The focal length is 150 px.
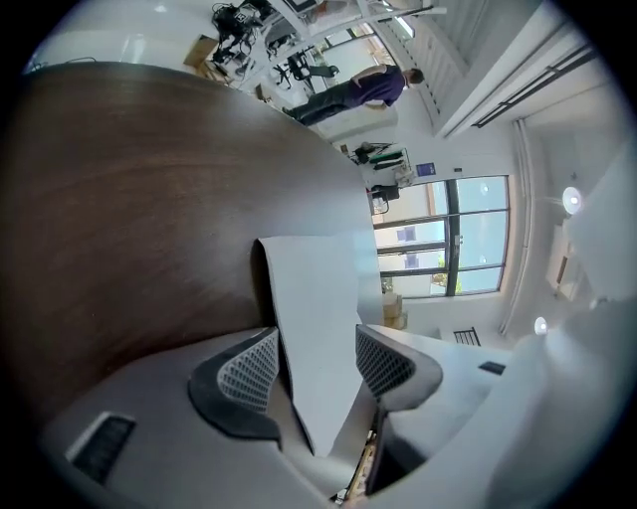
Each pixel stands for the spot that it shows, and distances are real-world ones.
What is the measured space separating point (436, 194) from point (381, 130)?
2168mm

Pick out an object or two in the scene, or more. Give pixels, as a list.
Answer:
- notebook (314,292)

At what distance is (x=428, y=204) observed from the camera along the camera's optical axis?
3.39 m

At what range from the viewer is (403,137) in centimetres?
281.3

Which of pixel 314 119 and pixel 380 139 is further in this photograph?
pixel 380 139

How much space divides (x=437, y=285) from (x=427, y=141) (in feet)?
13.74

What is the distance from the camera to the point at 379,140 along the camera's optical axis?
3067 mm

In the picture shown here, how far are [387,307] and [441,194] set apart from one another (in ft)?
11.28

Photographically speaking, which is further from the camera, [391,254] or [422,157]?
[391,254]

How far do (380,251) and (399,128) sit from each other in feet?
11.35

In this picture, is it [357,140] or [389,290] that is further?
[389,290]

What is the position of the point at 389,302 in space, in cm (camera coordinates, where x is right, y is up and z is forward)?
(202.2, -137.9, 384.4)

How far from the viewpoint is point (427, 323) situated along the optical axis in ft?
13.84

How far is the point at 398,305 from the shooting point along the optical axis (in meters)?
3.76

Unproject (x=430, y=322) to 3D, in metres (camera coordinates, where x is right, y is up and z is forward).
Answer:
(3.877, -2.375, 4.156)

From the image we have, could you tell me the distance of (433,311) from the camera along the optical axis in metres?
4.01

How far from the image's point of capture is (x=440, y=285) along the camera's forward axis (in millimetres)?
3984

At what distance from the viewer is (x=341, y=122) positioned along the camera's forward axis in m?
2.90
